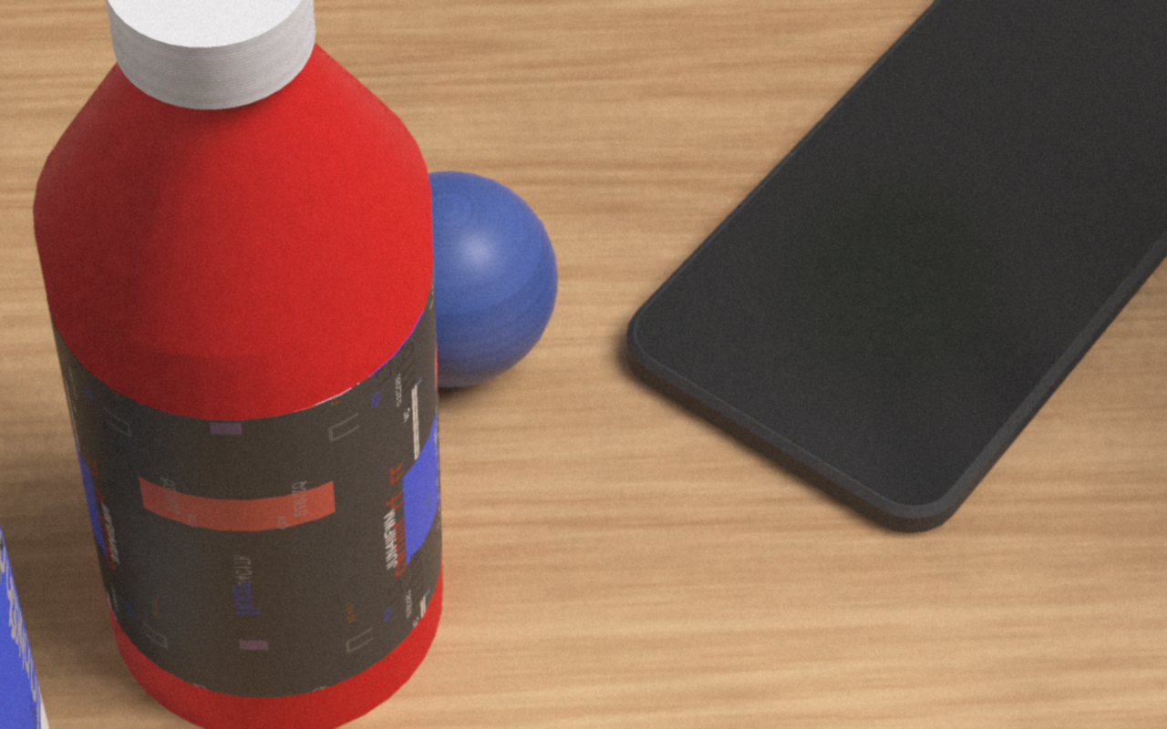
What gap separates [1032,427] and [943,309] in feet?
0.099

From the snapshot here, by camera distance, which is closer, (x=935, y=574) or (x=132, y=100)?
(x=132, y=100)

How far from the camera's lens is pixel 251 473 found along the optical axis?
0.465 metres

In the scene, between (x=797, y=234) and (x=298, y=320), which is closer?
(x=298, y=320)

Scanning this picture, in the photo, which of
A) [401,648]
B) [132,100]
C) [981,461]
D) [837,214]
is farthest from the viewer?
[837,214]

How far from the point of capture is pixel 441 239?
21.72 inches

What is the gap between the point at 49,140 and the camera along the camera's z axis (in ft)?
2.037

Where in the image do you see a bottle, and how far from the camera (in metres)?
[249,364], 0.443 metres

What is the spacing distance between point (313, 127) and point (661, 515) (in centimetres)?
15.6

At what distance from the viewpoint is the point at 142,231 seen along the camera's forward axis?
0.435 meters

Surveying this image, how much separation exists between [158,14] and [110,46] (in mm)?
228

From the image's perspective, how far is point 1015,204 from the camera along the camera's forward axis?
0.605 meters

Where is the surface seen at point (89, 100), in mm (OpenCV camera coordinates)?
(-77, -41, 450)

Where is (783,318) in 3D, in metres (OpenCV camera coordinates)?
(0.040, -0.009, 0.585)

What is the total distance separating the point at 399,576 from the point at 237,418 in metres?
0.068

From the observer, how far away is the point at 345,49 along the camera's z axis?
2.097 ft

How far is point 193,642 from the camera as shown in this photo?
509 millimetres

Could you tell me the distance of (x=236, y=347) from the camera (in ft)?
1.445
